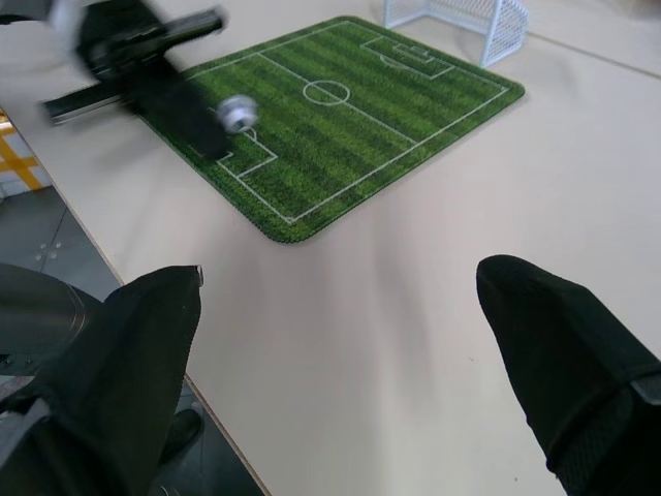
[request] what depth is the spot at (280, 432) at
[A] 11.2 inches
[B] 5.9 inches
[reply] B
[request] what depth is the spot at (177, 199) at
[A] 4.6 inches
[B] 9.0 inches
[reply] B
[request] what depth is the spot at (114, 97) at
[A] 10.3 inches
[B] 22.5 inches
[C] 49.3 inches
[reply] A
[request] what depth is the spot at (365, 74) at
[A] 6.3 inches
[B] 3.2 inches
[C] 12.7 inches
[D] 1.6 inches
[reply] C
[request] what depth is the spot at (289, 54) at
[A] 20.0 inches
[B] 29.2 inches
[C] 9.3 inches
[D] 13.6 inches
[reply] D
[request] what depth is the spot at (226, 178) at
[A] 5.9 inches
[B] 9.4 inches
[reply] B
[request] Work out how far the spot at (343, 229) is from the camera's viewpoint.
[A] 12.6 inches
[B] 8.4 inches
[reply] B
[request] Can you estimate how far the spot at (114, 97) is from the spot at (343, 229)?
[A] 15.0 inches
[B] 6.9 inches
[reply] B
